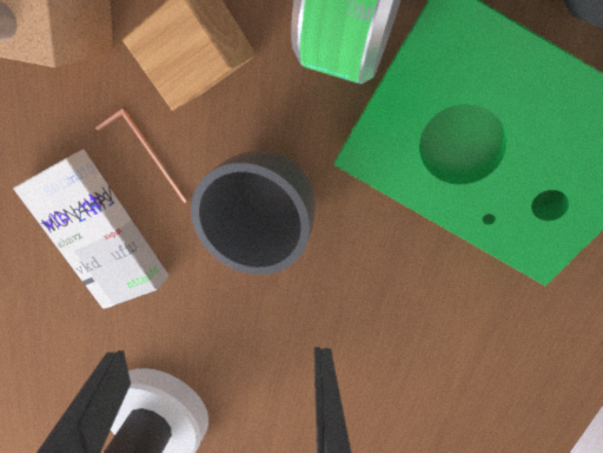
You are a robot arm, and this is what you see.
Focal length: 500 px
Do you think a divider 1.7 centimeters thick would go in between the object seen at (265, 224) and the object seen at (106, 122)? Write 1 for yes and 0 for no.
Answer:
1
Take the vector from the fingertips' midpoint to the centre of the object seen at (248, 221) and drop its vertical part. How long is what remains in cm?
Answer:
2.8
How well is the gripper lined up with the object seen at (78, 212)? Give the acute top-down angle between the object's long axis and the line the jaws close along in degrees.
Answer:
64
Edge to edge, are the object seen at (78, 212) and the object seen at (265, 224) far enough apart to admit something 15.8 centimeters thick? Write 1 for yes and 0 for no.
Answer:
0
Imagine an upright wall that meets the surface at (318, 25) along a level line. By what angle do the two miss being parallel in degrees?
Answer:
64
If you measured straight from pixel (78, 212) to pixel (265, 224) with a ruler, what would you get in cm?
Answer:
12.7
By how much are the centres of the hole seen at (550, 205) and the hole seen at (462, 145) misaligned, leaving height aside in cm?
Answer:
5.4
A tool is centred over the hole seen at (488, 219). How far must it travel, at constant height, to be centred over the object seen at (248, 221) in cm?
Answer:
12.4
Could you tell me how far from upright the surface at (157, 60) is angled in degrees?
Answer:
90
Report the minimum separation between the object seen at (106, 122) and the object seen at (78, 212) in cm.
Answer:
2.0
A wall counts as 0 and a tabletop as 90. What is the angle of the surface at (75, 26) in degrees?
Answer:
0
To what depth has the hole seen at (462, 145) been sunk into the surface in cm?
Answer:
1.3
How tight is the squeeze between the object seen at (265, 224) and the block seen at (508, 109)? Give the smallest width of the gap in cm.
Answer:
1.8
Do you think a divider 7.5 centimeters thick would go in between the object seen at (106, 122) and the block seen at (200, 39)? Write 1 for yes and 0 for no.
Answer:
0
